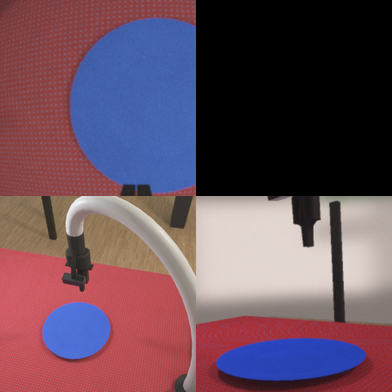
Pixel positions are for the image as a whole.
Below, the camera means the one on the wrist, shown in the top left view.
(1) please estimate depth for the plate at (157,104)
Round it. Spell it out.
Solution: twenty-seven centimetres
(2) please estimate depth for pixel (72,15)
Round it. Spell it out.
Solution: thirty centimetres
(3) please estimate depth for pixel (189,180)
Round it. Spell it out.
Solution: twenty-five centimetres
